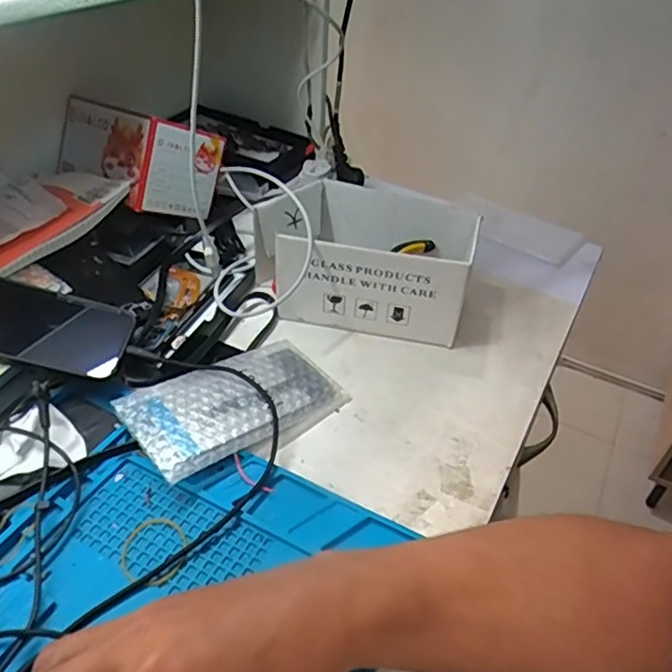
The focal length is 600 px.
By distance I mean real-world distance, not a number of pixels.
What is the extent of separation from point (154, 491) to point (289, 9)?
56.6 cm

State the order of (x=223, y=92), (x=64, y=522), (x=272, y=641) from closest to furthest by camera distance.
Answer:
(x=272, y=641) → (x=64, y=522) → (x=223, y=92)

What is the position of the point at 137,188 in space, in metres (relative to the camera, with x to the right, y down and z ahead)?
(-0.207, -0.154, 0.624)

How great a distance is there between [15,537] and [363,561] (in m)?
0.235

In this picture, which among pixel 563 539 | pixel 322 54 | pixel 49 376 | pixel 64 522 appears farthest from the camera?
pixel 322 54

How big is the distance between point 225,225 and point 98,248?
14.3 centimetres

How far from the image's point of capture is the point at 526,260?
696mm

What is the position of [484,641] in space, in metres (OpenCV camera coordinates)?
(0.078, 0.160, 0.315)

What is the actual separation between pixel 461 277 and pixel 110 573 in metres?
0.354

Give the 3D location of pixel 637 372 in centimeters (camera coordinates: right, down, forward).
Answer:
(80.4, 9.7, 160.3)

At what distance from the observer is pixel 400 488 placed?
0.450m

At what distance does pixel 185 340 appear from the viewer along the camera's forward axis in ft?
1.803

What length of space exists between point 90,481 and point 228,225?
354mm

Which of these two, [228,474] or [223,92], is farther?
[223,92]

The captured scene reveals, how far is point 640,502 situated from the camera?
1373 mm

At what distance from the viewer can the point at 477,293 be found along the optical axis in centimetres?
63.7

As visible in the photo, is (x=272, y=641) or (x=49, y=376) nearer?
(x=272, y=641)

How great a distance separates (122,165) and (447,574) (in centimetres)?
52.0

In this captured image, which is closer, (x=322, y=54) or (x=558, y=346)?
(x=558, y=346)

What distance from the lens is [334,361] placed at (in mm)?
553

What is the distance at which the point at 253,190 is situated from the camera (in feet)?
2.530

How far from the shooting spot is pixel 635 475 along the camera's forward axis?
140.8 cm

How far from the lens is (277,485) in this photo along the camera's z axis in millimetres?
440
